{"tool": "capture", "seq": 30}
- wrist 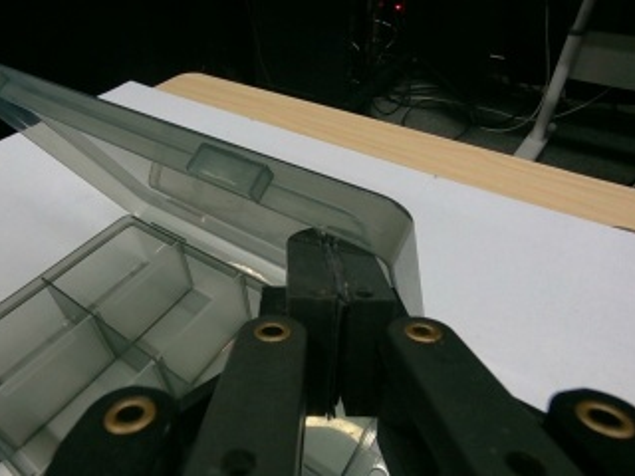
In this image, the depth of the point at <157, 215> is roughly twenty-five centimetres.
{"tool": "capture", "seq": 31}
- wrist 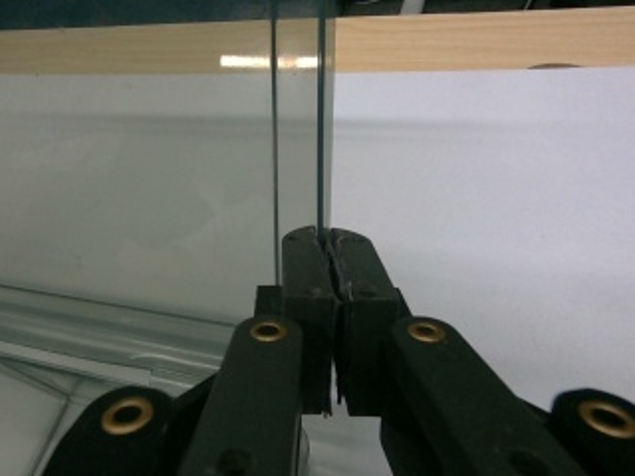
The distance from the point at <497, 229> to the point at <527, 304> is three centimetres.
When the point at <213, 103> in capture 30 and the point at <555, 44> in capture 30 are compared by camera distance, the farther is the point at <555, 44> in capture 30.
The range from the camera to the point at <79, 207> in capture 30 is thirty-four centimetres.
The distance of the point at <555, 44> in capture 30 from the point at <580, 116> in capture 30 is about thirty-two centimetres.
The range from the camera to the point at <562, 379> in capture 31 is fourteen centimetres.
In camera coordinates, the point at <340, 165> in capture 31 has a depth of twenty-one centimetres.
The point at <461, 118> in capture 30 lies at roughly one hundred sixty-nine centimetres from the camera.
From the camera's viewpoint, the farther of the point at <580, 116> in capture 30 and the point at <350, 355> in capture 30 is the point at <580, 116> in capture 30.
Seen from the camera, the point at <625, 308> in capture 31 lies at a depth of fifteen centimetres.
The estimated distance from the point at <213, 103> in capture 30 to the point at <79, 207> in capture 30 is twenty-three centimetres.
